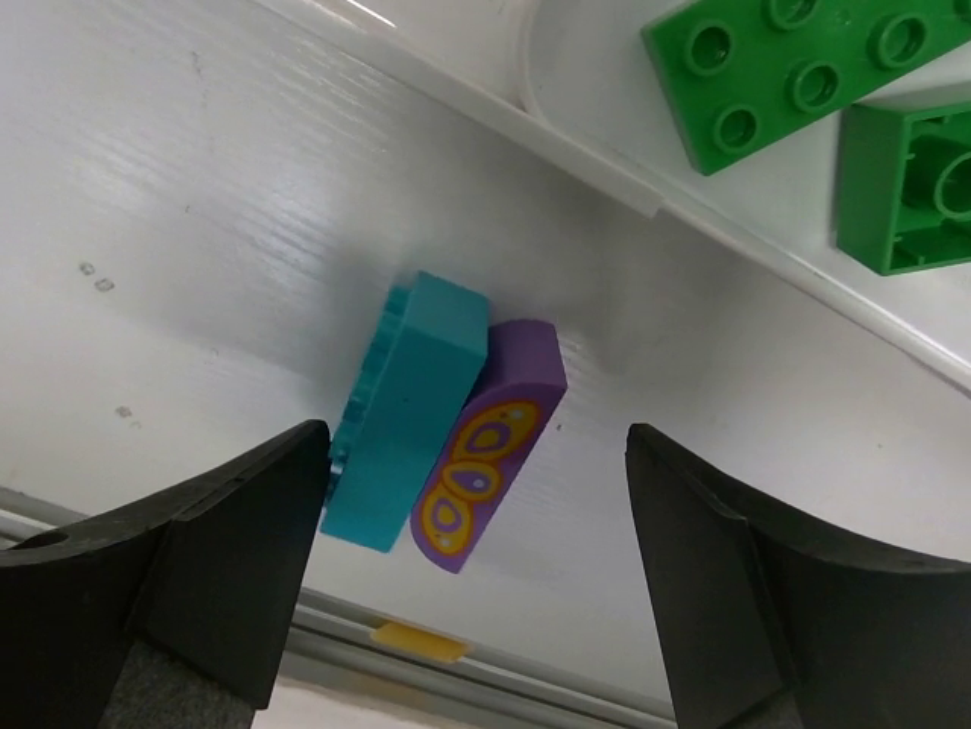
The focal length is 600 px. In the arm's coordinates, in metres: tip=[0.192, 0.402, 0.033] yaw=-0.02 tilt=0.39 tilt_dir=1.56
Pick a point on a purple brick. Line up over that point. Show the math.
Purple brick: pixel (489, 463)
Where the gripper would land: (475, 436)
Gap right in the picture: about 0.004 m
Gap up in the picture: about -0.001 m
Picture right, in the arm's axes = (cos(yaw), sin(yaw)) = (cos(-0.02), sin(-0.02)) = (1.000, -0.020)
Picture up, in the arm's axes = (-sin(yaw), cos(yaw)) = (0.020, 1.000)
Move = gap right * picture right + gap up * picture up = 0.004 * (1.000, -0.020) + (-0.001) * (0.020, 1.000) = (0.004, -0.001) m
Goal = tip + move = (0.192, 0.402) + (0.004, -0.001) = (0.196, 0.401) m
Length of the move = sqrt(0.004^2 + (-0.001)^2) = 0.004 m
Lined up to begin with (within 0.02 m)? 0.004 < 0.02, so yes
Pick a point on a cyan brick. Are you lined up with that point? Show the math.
Cyan brick: pixel (411, 412)
Where the gripper would land: (475, 436)
Gap right in the picture: about -0.012 m
Gap up in the picture: about 0.015 m
Picture right, in the arm's axes = (cos(yaw), sin(yaw)) = (cos(-0.02), sin(-0.02)) = (1.000, -0.020)
Picture up, in the arm's axes = (-sin(yaw), cos(yaw)) = (0.020, 1.000)
Move = gap right * picture right + gap up * picture up = -0.012 * (1.000, -0.020) + 0.015 * (0.020, 1.000) = (-0.012, 0.015) m
Goal = tip + move = (0.192, 0.402) + (-0.012, 0.015) = (0.180, 0.417) m
Length of the move = sqrt((-0.012)^2 + 0.015^2) = 0.019 m
Lined up (within 0.02 m)? 0.019 < 0.02, so yes
